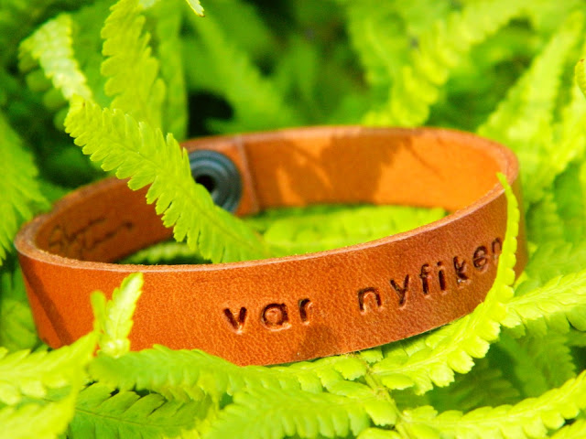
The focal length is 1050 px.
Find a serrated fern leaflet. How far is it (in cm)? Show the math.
Position in the image: (458, 333)
Endpoints: (403, 388), (518, 210)
Apparent span = sqrt((518 - 403)^2 + (388 - 210)^2) = 212 px
Real span ≈ 2.6 cm
Distance = focal length * real span / apparent span = 1050 * 2.6 / 212 = 12.9 cm
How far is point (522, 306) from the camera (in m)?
0.13
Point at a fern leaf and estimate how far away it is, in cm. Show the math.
Position in the image: (191, 373)
Endpoints: (91, 368), (320, 382)
Apparent span = sqrt((320 - 91)^2 + (382 - 368)^2) = 229 px
Real span ≈ 2.6 cm
Distance = focal length * real span / apparent span = 1050 * 2.6 / 229 = 11.9 cm
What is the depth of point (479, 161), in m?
0.18
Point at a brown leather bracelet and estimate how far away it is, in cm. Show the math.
Position in the image: (290, 283)
Endpoints: (27, 287), (521, 225)
Apparent span = sqrt((521 - 27)^2 + (287 - 225)^2) = 498 px
Real span ≈ 6.6 cm
Distance = focal length * real span / apparent span = 1050 * 6.6 / 498 = 13.9 cm
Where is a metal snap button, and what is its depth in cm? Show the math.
Position in the image: (217, 177)
Endpoints: (197, 150), (237, 207)
Apparent span = sqrt((237 - 197)^2 + (207 - 150)^2) = 70 px
Real span ≈ 1.3 cm
Distance = focal length * real span / apparent span = 1050 * 1.3 / 70 = 19.5 cm
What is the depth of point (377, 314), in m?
0.13
